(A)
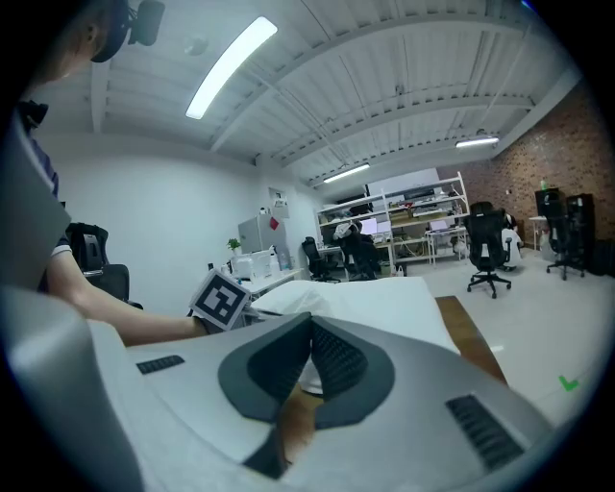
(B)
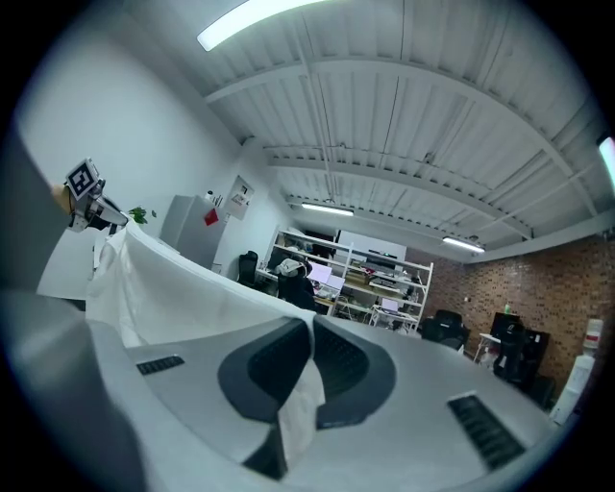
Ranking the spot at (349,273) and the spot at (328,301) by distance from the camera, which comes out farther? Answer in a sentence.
That's the spot at (349,273).
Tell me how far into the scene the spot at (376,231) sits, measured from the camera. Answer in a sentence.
The spot at (376,231) sits about 3.56 meters away.
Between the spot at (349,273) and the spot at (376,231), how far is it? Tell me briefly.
Best guess: 1.38 meters.
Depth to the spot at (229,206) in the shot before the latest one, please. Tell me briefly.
Around 2.01 meters.
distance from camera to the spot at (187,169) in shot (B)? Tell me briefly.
1.32 meters or so.
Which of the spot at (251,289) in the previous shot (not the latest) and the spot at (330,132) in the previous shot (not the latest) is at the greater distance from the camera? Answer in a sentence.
The spot at (330,132) in the previous shot (not the latest), it's more distant.
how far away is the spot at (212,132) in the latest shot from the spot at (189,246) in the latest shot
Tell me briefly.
Around 1.53 meters.
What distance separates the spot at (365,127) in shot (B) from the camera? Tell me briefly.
Depth: 1.34 meters.
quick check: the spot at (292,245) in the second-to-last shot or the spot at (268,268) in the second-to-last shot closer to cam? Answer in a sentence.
The nearer one is the spot at (268,268) in the second-to-last shot.
